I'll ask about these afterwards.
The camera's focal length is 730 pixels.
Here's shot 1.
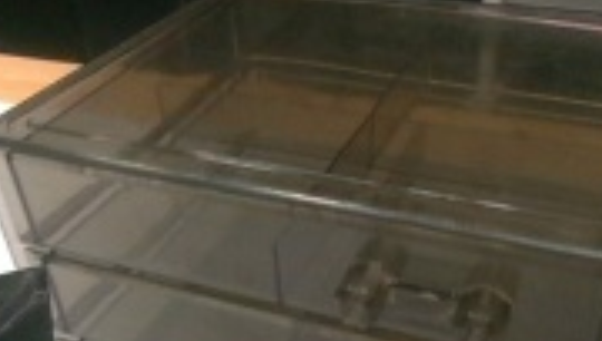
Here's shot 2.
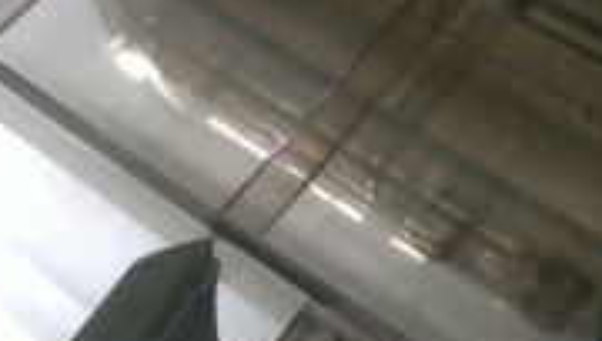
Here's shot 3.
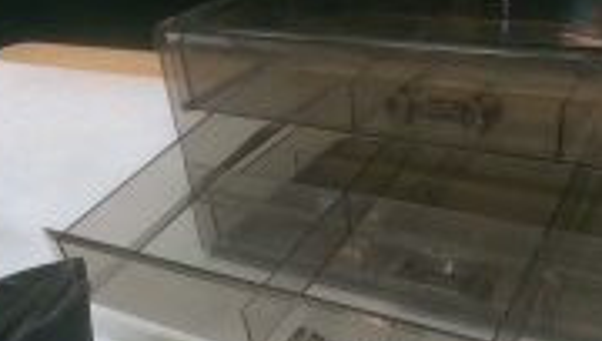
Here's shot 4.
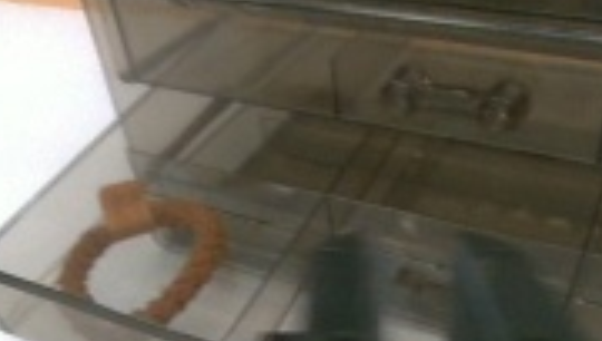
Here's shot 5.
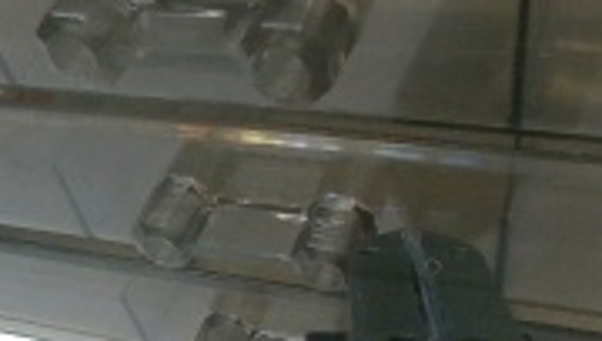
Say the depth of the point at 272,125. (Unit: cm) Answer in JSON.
{"result_cm": 9.9}
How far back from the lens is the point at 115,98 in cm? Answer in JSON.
{"result_cm": 10.3}
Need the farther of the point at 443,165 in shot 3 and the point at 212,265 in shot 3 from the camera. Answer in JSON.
{"result": "point at 212,265 in shot 3"}
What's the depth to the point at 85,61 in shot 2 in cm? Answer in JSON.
{"result_cm": 19.2}
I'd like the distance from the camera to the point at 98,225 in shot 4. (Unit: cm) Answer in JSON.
{"result_cm": 22.6}
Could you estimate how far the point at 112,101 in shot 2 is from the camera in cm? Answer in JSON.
{"result_cm": 18.6}
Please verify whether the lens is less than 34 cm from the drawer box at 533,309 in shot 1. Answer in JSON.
{"result": true}
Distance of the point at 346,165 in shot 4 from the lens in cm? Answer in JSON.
{"result_cm": 21.3}
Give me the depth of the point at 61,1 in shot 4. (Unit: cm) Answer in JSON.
{"result_cm": 55.4}
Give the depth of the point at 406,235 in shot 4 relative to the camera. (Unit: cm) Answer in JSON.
{"result_cm": 21.4}
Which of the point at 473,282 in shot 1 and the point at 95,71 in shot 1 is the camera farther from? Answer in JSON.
{"result": "point at 95,71 in shot 1"}
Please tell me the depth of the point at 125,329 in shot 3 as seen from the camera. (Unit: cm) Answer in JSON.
{"result_cm": 28.8}
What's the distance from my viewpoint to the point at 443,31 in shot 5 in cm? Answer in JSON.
{"result_cm": 8.2}
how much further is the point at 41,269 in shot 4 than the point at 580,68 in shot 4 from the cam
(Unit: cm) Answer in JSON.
{"result_cm": 4.3}
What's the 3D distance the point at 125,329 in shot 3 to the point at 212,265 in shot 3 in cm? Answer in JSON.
{"result_cm": 4.9}
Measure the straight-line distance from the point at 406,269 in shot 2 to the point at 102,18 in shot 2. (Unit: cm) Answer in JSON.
{"result_cm": 10.5}
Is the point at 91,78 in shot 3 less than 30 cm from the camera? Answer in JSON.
{"result": false}
